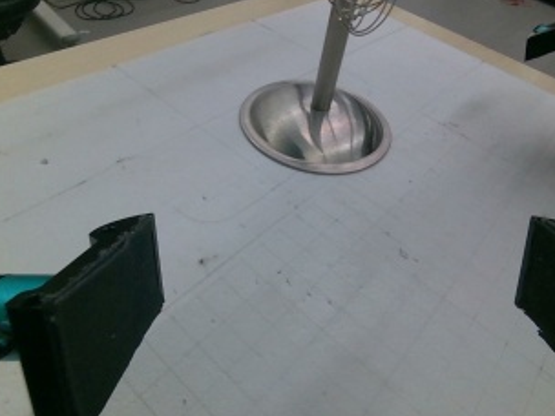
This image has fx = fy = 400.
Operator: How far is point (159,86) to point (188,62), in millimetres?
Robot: Roughly 56 millimetres.
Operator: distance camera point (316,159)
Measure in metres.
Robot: Maybe 0.348 metres.
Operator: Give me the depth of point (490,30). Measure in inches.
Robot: 82.8 inches or so.
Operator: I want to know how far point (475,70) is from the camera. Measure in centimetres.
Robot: Close to 51.4 centimetres.
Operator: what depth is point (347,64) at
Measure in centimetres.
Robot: Its depth is about 47.9 centimetres.
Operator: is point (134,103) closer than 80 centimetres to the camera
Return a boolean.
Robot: true
